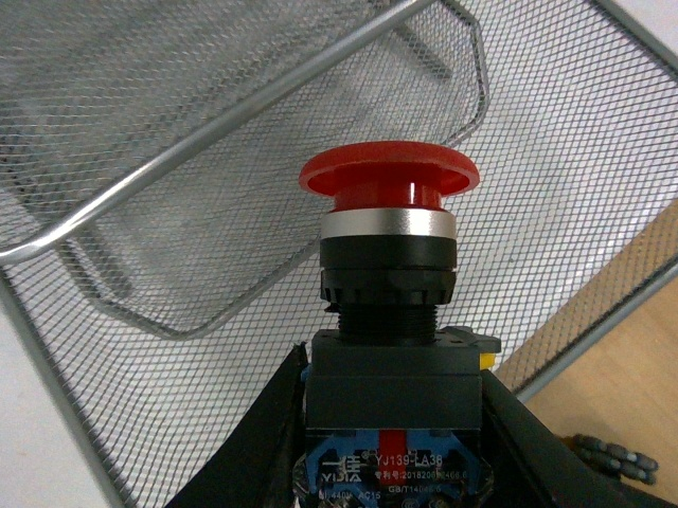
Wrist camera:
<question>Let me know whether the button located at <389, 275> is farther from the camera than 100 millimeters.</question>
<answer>Nope.</answer>
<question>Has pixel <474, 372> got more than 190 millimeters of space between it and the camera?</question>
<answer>Nope.</answer>
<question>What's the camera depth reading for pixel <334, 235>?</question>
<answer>84 millimeters.</answer>
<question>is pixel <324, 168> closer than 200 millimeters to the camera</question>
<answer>Yep.</answer>
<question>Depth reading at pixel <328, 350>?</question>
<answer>78 millimeters.</answer>
